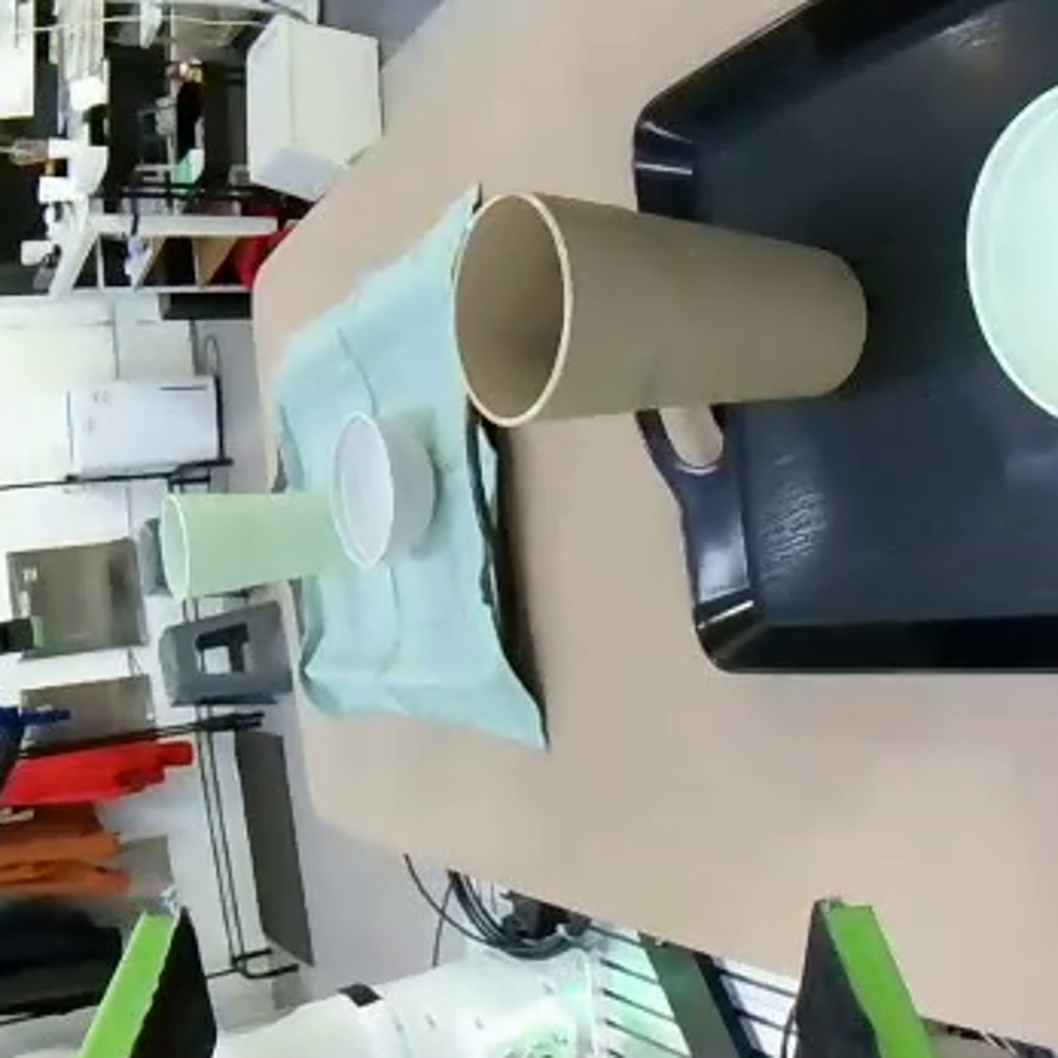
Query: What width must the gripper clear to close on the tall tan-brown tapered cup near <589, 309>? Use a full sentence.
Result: Width-wise, the tall tan-brown tapered cup near <589, 309> comes in at 7.1 centimetres.
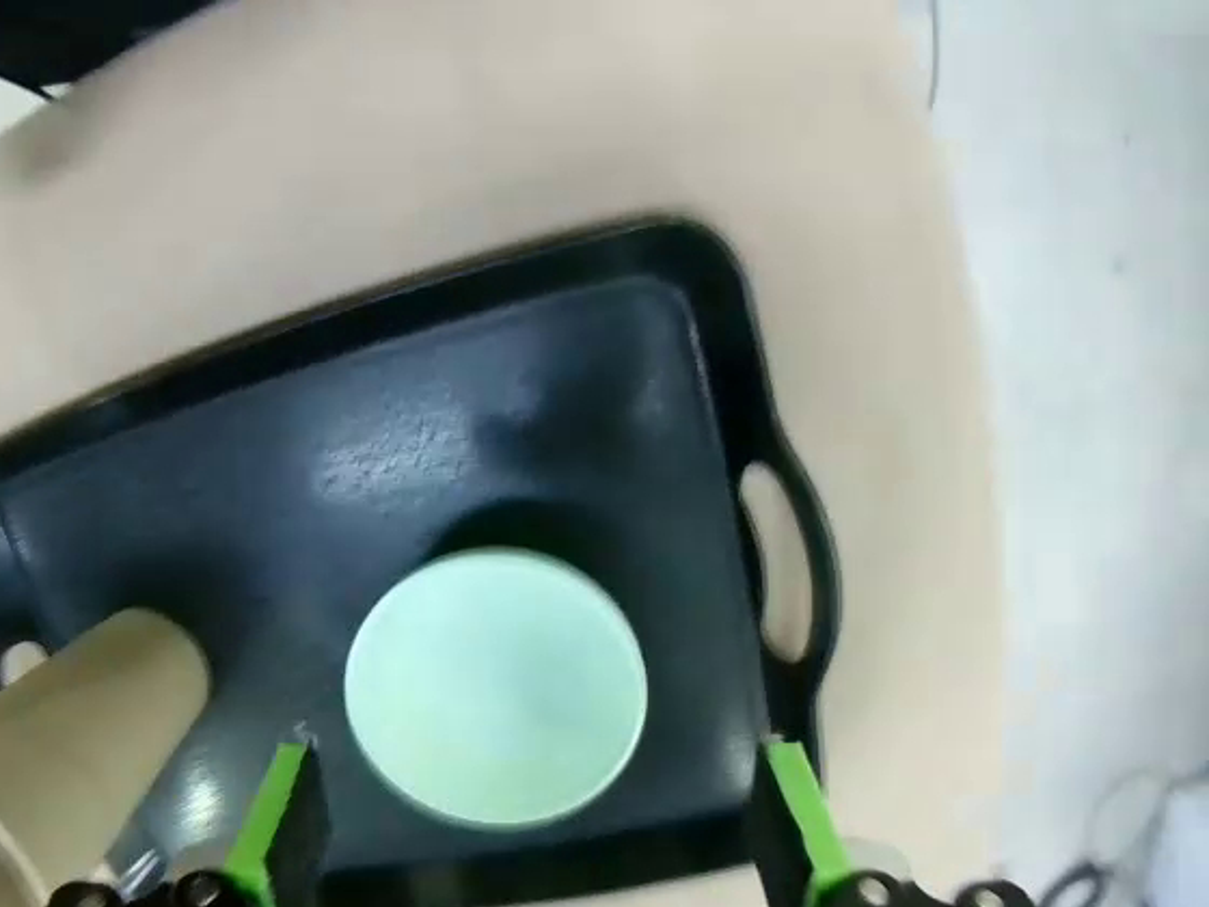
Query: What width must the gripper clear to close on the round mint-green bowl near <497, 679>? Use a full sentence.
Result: Width-wise, the round mint-green bowl near <497, 679> comes in at 11.2 centimetres.
